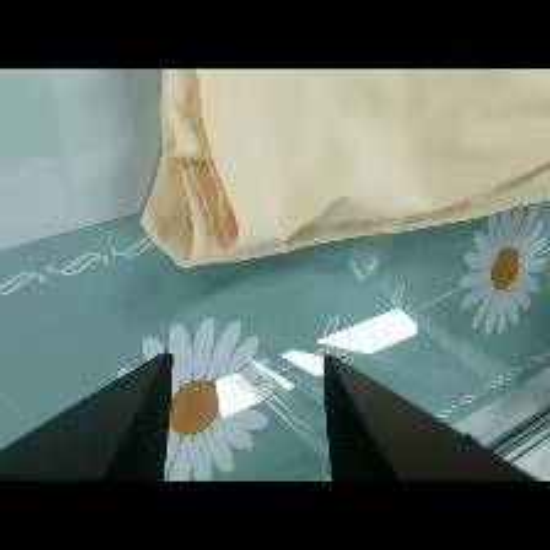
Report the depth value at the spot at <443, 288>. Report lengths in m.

0.481 m.

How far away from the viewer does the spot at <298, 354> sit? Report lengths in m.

0.413 m.

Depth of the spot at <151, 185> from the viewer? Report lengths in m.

0.328 m.

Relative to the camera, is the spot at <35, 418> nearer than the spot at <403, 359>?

Yes.

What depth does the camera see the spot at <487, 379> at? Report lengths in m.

0.544 m.

